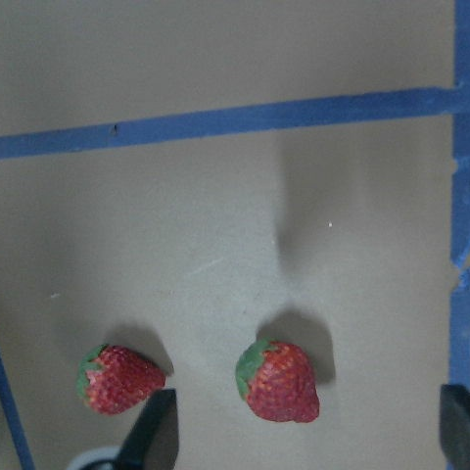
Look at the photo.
Question: sideways move needed to align with the red strawberry at (x=275, y=381) in cm?
Answer: left by 1.1 centimetres

